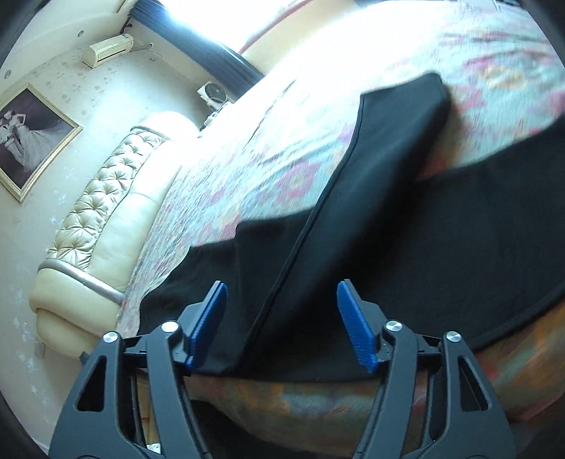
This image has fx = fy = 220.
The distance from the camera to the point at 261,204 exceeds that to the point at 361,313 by 0.250 metres.
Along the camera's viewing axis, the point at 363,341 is 0.074 metres out.
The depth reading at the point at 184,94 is 2.212 metres.
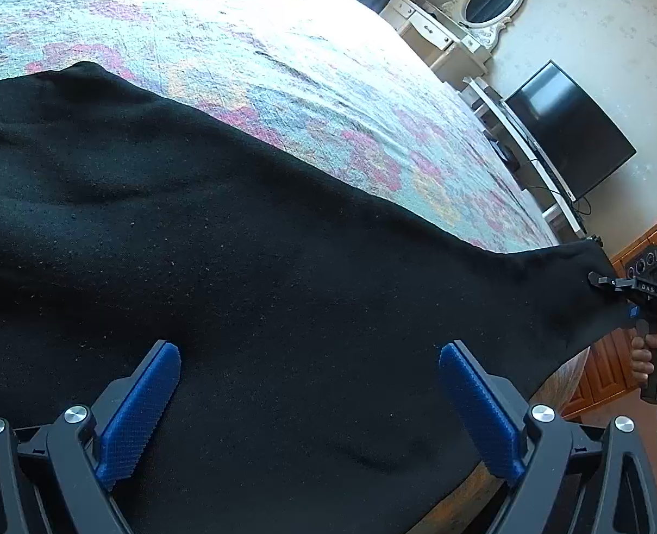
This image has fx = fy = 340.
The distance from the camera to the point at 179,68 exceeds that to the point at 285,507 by 0.106 metres.
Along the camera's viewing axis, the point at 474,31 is 2.077 metres out.
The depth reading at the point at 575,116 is 1.389 metres.
